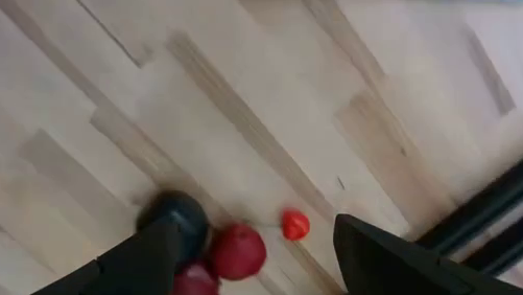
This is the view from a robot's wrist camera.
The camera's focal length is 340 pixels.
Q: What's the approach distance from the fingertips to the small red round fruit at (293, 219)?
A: About 16.5 cm.
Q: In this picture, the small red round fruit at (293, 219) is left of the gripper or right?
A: Confirmed: right.
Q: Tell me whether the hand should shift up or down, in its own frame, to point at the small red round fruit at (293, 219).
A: Go down.
